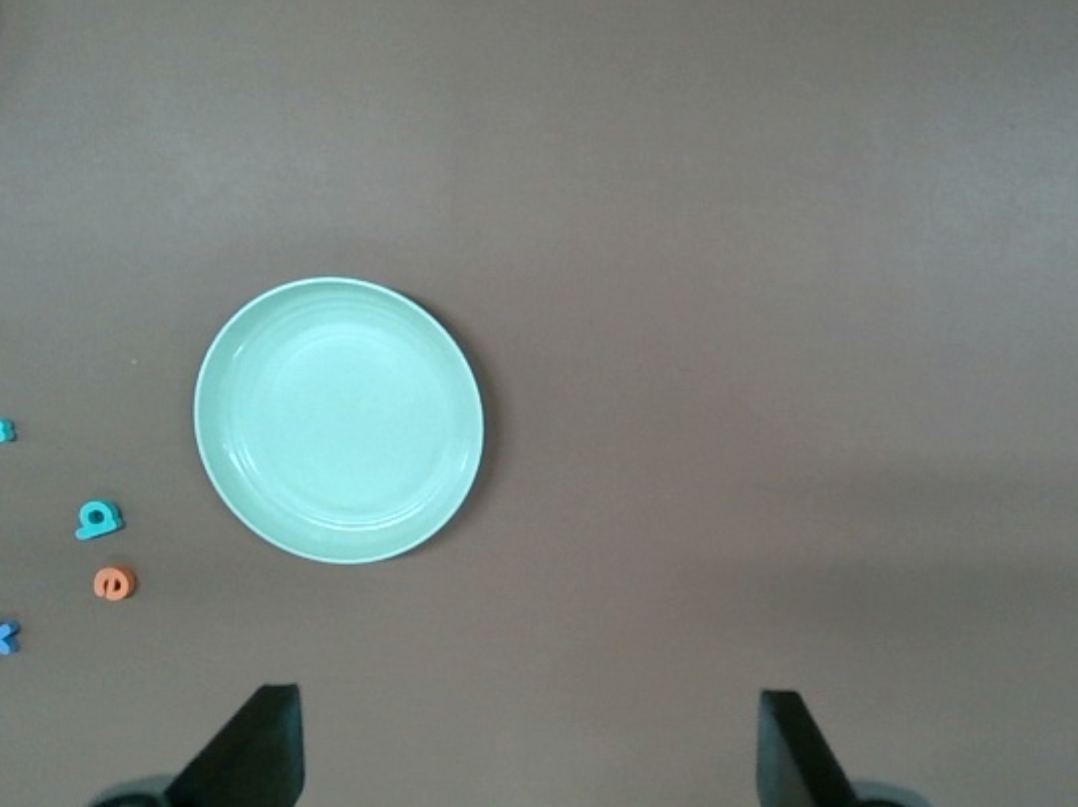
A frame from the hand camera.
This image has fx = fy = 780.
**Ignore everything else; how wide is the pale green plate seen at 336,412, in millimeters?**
Roughly 199 mm.

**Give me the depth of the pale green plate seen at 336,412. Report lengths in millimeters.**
Roughly 548 mm.

